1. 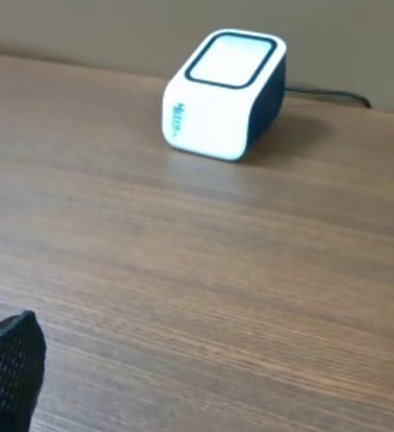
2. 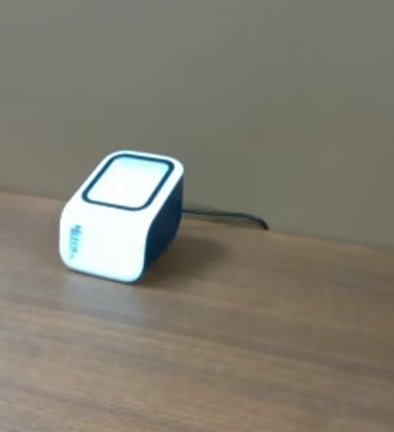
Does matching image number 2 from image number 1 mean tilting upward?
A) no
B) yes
B) yes
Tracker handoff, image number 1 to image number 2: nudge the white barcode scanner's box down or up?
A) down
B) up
A) down
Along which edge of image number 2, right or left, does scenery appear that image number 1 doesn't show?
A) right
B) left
A) right
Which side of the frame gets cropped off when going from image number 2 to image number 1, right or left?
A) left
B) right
B) right
